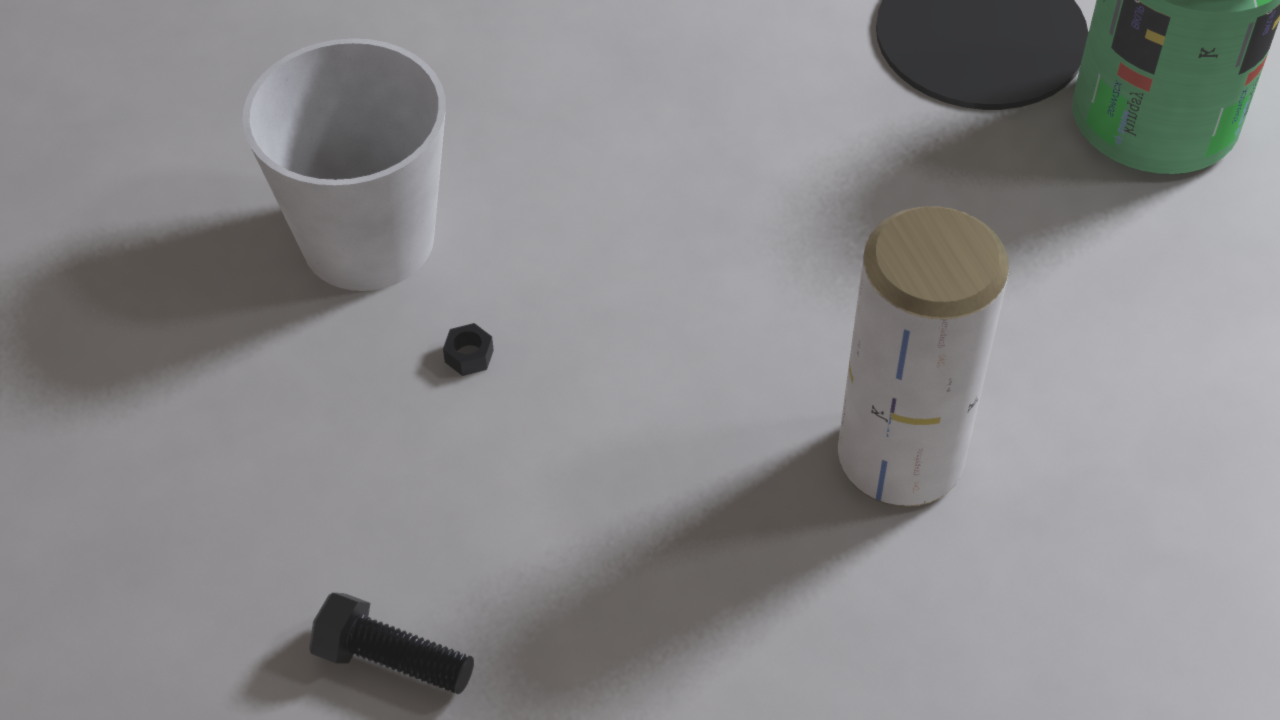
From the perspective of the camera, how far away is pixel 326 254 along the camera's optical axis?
2.775ft

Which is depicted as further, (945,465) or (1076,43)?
(1076,43)

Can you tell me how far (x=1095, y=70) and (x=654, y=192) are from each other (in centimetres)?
21.0

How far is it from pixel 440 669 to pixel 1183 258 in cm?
38.9

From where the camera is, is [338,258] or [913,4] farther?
[913,4]

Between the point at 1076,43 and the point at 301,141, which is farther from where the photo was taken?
the point at 1076,43

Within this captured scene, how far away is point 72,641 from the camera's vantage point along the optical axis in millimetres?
764

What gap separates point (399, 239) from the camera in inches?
33.17

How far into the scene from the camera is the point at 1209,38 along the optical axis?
2.727 ft

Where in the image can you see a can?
[919, 352]

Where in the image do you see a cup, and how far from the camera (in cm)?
[350, 136], 87.8 cm

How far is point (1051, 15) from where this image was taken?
96.7 centimetres

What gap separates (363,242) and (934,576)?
0.280 meters

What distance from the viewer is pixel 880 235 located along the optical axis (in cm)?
71.1

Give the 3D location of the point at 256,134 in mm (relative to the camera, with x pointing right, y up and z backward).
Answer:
(-163, 96, -823)

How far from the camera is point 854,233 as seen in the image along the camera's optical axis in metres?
0.888

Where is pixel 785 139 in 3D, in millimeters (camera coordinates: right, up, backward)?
(69, 105, -923)

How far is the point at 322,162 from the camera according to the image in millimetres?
880

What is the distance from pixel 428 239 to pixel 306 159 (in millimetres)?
66
